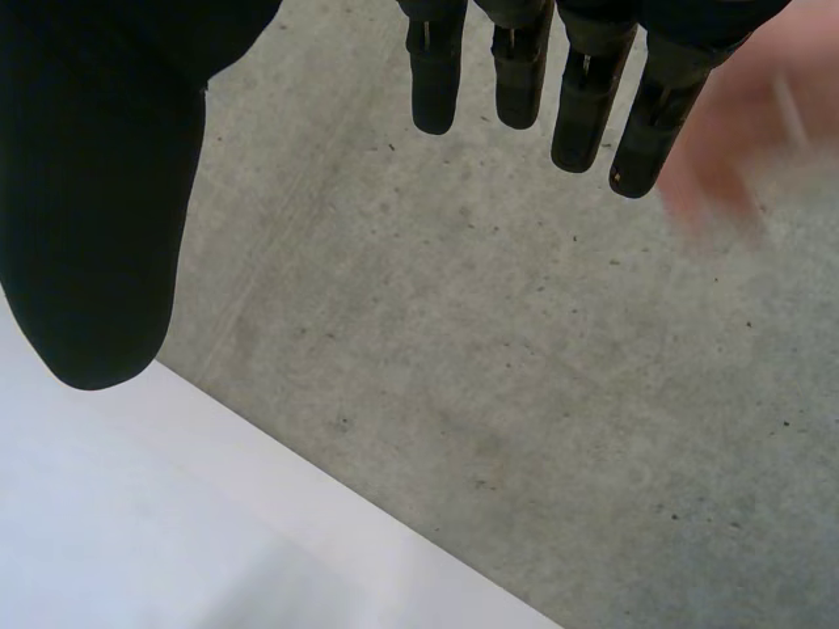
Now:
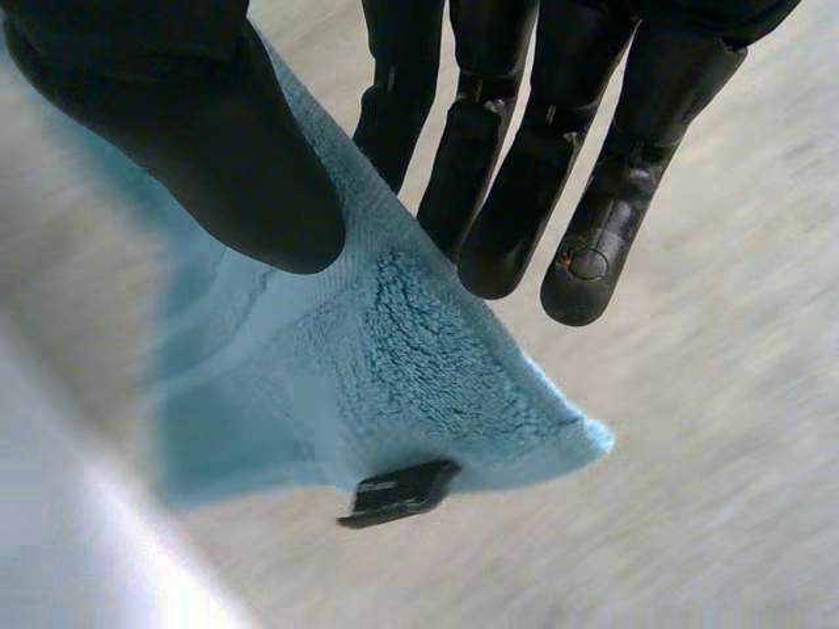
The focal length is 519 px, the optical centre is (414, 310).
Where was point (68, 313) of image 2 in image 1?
[264, 397]
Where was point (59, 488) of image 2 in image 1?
[317, 526]
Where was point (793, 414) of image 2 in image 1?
out of view
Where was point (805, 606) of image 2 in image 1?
out of view
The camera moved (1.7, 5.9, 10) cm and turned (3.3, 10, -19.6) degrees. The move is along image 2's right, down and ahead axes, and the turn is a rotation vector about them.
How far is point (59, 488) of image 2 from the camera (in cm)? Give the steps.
In image 1: (317, 526)
Lens distortion: small
Without the rotation = (317, 526) rotated by (-3.3, -10, 19.6) degrees = (137, 511)
Disparity in x = 137 − 59 = 78 px
Pixels from centre = 137 − 414 = -277 px
Depth = (focal length × move right − pixels from centre × move ahead) / disparity = (519 × 1.7 − (-277) × 10) / 78 = (882.3 − (-2770)) / 78 = 3652.3 / 78 = 46.8 cm
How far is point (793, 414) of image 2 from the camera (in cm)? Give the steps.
In image 1: out of view, so can't triangulate
Depth by eye ≈ 59.4 cm
